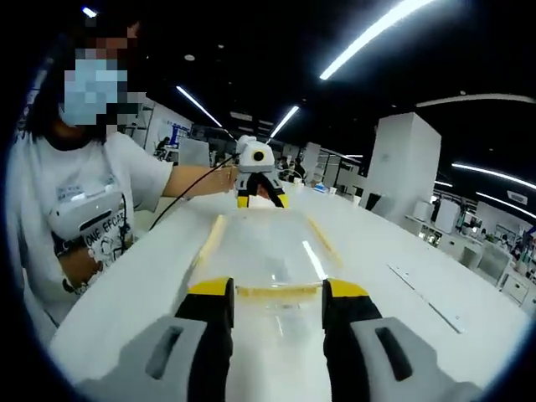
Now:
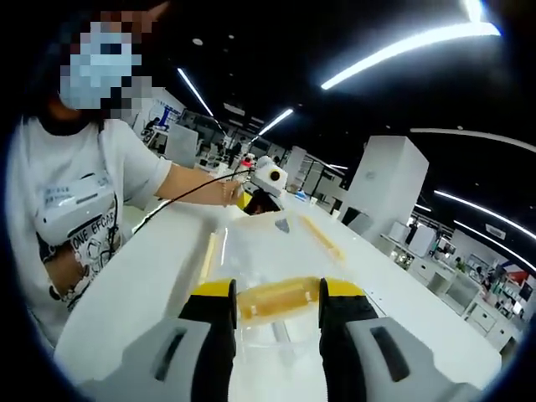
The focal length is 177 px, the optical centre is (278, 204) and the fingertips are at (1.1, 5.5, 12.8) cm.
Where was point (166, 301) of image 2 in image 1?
[175, 293]
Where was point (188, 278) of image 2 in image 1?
[192, 272]
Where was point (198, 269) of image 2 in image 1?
[198, 263]
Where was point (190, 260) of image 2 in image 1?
[197, 251]
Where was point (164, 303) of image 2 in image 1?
[173, 295]
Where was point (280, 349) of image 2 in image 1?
[285, 337]
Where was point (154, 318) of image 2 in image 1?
[159, 312]
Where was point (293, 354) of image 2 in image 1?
[298, 342]
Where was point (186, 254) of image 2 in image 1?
[193, 246]
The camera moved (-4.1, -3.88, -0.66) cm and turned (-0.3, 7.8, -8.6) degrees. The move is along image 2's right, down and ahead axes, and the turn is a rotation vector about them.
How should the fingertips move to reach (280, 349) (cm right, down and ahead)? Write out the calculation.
Same point in image 1: (285, 337)
Lens distortion: too large to triangulate
Depth ≈ 17.6 cm
Right of the camera ≈ 0.3 cm
Down from the camera ≈ 19.2 cm
From the fingertips = (right, down, depth) - fingertips = (0.3, 19.2, 17.6) - (1.1, 5.5, 12.8) = (-0.8, 13.7, 4.8) cm
Between the fingers? no
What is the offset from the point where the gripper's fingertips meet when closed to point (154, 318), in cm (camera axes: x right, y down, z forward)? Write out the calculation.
Same point in image 1: (159, 312)
Lens distortion: too large to triangulate
Depth ≈ 13.6 cm
Right of the camera ≈ -14.6 cm
Down from the camera ≈ 13.4 cm
From the fingertips = (right, down, depth) - fingertips = (-14.6, 13.4, 13.6) - (1.1, 5.5, 12.8) = (-15.7, 7.9, 0.8) cm
Between the fingers? no
